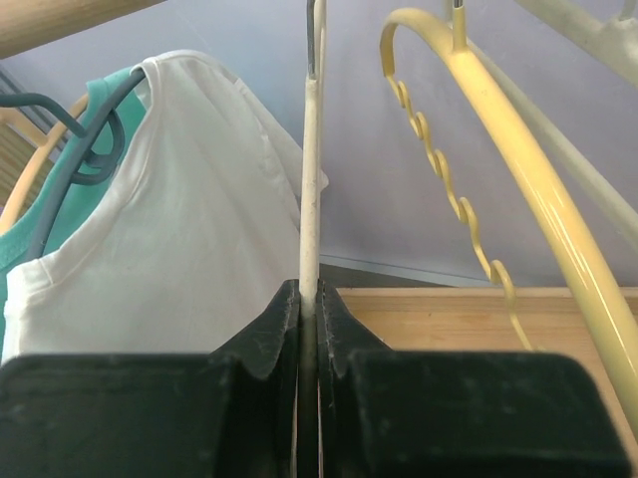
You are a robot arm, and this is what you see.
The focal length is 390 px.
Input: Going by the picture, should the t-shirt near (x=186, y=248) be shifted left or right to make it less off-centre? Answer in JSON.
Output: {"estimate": "right"}
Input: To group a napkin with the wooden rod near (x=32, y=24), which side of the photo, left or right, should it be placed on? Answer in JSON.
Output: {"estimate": "left"}
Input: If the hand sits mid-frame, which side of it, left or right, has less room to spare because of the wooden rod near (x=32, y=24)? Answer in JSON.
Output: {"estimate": "left"}
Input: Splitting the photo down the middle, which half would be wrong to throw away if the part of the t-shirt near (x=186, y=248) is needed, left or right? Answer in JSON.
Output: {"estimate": "left"}
